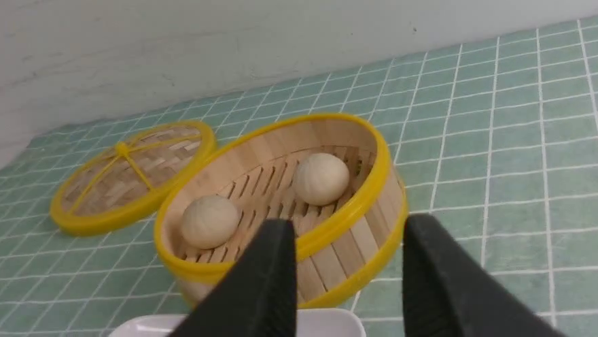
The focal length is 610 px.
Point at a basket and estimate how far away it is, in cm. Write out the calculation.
Position in the image: (350, 230)
Edges: (170, 270), (398, 175)
Span in the image = √((398 − 170)² + (270 − 175)²) = 247 px
Real span ≈ 20.6 cm
Depth = focal length × real span / span in the image = 610 × 20.6 / 247 = 50.9 cm
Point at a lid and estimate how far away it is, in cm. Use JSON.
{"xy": [114, 191], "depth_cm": 77.3}
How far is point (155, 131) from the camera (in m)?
0.898
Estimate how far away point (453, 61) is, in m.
0.802
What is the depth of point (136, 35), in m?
0.989
